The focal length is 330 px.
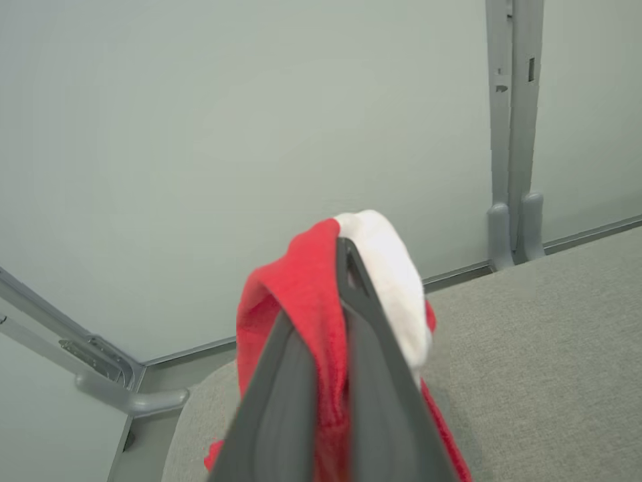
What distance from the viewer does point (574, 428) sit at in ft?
0.835

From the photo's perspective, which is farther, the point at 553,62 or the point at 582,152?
the point at 582,152

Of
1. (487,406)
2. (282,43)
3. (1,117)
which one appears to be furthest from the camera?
(1,117)

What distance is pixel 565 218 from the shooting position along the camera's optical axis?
649mm

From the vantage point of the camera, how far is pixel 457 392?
0.994ft

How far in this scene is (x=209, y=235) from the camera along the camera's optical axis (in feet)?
2.072

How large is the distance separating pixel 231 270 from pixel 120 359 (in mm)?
427

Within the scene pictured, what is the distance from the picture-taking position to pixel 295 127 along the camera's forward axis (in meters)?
0.501

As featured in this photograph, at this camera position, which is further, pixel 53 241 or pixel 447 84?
pixel 53 241

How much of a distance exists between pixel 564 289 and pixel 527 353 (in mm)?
96

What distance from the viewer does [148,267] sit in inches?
26.72

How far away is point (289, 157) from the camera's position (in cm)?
53.4

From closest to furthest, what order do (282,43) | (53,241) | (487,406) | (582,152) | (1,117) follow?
(487,406) < (282,43) < (1,117) < (582,152) < (53,241)

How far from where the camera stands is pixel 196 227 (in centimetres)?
61.9

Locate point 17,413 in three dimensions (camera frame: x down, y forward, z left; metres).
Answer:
(0.305, 0.552, 0.535)

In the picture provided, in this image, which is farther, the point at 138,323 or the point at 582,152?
the point at 138,323

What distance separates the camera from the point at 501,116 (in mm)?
506

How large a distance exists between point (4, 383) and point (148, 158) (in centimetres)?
47.3

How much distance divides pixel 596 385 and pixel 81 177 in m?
0.725

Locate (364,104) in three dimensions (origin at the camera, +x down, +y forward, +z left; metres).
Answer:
(-0.206, 0.484, -0.065)

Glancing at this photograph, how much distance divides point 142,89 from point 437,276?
2.176 ft

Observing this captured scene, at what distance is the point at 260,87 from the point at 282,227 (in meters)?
0.257

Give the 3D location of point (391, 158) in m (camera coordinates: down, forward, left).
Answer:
(-0.140, 0.545, -0.119)
